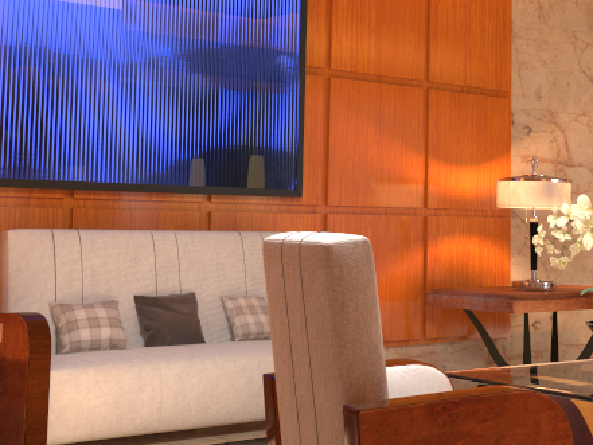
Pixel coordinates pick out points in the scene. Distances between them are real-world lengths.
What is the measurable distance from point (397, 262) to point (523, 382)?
3.45 m

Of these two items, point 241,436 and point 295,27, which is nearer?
point 241,436

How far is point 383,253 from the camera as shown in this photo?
724 centimetres

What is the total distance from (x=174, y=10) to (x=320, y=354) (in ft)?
12.1

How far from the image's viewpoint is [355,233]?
710cm

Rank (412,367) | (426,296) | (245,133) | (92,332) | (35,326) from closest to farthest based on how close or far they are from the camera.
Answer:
(412,367) < (35,326) < (92,332) < (245,133) < (426,296)

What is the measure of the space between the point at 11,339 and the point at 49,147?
3.48ft

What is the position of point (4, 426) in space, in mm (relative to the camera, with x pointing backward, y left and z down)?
(-5239, 1207, 838)

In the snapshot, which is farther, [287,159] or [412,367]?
[287,159]

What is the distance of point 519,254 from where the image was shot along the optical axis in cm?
805

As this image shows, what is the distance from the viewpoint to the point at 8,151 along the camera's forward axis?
226 inches

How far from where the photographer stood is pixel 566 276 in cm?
834

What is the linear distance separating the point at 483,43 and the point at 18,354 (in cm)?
391

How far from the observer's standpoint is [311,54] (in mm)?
6880

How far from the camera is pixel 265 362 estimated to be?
5.81 metres

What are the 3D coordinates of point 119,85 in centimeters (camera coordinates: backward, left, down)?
(-608, 89, -69)

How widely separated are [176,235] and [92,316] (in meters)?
0.69

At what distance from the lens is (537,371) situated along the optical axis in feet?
13.6

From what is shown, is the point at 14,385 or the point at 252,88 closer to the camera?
the point at 14,385

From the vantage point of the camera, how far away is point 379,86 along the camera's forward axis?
23.6 ft

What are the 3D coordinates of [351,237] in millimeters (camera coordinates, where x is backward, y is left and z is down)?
(-2878, -133, 35)

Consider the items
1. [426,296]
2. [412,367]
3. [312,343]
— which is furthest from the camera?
[426,296]

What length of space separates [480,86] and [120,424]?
3545 mm
